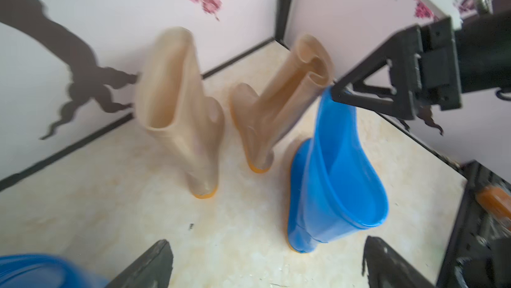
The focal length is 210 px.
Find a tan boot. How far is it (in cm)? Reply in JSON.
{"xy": [182, 117], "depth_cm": 21.5}
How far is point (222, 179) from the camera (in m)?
0.463
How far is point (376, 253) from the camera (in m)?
0.088
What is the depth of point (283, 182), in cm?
48.1
